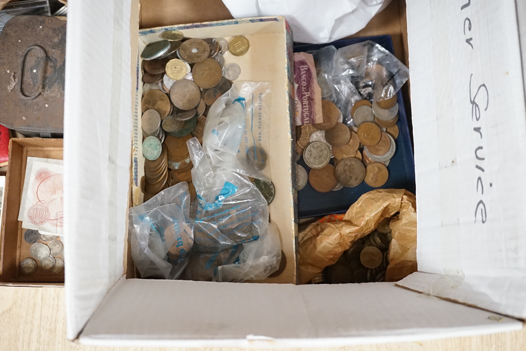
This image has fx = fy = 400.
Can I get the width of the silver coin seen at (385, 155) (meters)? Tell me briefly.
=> Around 0.031 m across.
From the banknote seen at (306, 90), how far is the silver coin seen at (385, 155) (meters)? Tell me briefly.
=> Close to 0.111 m.
